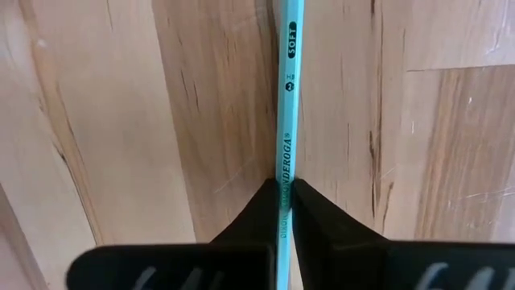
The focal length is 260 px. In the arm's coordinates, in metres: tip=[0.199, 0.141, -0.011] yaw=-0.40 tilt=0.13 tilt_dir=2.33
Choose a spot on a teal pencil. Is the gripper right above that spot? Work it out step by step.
Teal pencil: pixel (286, 121)
Going straight down, the gripper lands at: (288, 183)
Error right in the image ~ -0.002 m
Error up in the image ~ 0.030 m
Image right, in the arm's axes = (cos(yaw), sin(yaw)) = (cos(-0.40), sin(-0.40)) = (0.921, -0.389)
Image up, in the arm's axes = (-sin(yaw), cos(yaw)) = (0.389, 0.921)
Move = error right * image right + error up * image up = -0.002 * (0.921, -0.389) + 0.030 * (0.389, 0.921) = (0.010, 0.028) m
Target = tip + move = (0.199, 0.141) + (0.010, 0.028) = (0.209, 0.169) m
Distance to move = sqrt(0.010**2 + 0.028**2) = 0.030 m
Lined up (within 0.02 m)? 0.030 >= 0.02, so no
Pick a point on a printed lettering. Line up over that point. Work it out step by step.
Printed lettering: pixel (283, 174)
Going straight down, the gripper lands at: (288, 183)
Error right in the image ~ -0.002 m
Error up in the image ~ 0.008 m
Image right, in the arm's axes = (cos(yaw), sin(yaw)) = (cos(-0.40), sin(-0.40)) = (0.921, -0.389)
Image up, in the arm's axes = (-sin(yaw), cos(yaw)) = (0.389, 0.921)
Move = error right * image right + error up * image up = -0.002 * (0.921, -0.389) + 0.008 * (0.389, 0.921) = (0.001, 0.008) m
Target = tip + move = (0.199, 0.141) + (0.001, 0.008) = (0.200, 0.149) m
Distance to move = sqrt(0.001**2 + 0.008**2) = 0.008 m
Lined up before moving (within 0.02 m)? 0.008 < 0.02, so yes
